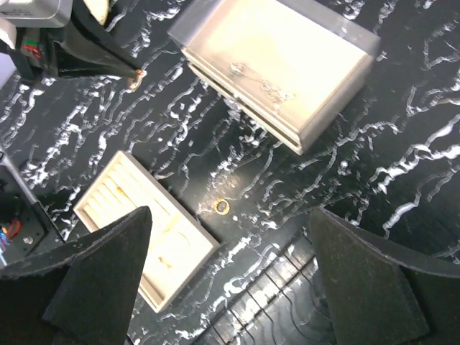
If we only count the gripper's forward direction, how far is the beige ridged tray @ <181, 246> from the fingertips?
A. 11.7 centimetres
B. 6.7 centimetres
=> A
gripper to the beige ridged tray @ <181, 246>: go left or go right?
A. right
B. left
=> B
